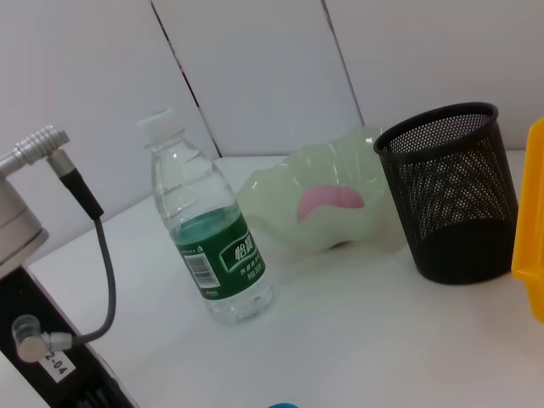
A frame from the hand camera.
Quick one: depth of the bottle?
about 39.4 cm
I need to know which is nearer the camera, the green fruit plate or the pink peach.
the pink peach
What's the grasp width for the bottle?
about 5.9 cm
